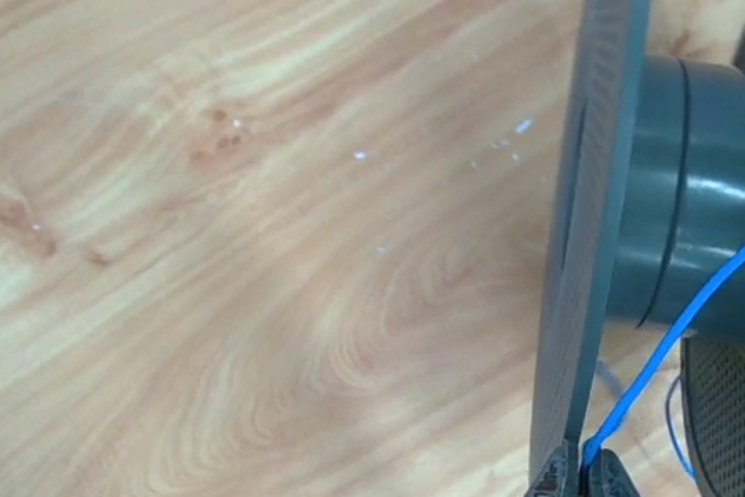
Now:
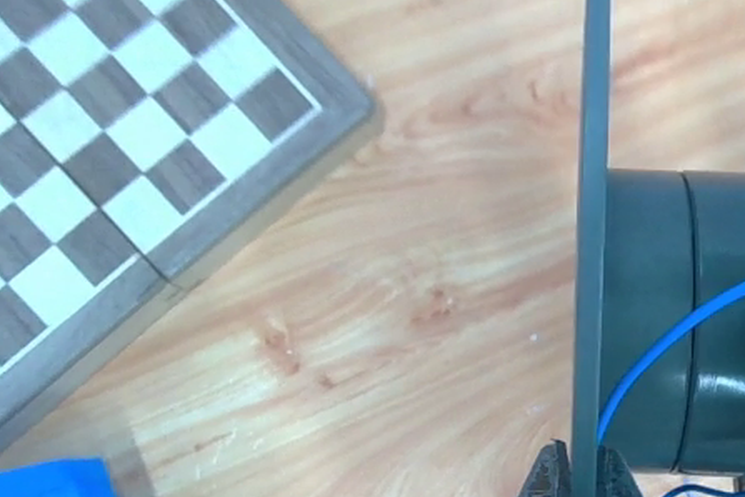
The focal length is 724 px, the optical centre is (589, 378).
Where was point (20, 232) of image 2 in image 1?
out of view
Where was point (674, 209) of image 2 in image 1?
moved
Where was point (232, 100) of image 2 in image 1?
out of view
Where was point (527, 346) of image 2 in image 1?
[355, 167]
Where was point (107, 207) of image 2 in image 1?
out of view
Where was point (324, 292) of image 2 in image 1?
[61, 137]
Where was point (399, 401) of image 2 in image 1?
[200, 268]
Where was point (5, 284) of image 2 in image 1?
out of view
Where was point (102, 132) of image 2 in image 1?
out of view
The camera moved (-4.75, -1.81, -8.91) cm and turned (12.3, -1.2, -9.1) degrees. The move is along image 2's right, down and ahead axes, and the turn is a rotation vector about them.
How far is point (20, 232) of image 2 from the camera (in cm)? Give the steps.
Same point in image 1: out of view, so can't triangulate
Estimated depth ≈ 36.5 cm
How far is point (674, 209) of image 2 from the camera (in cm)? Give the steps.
Same point in image 1: it moved, so can't triangulate
Estimated depth ≈ 17.1 cm
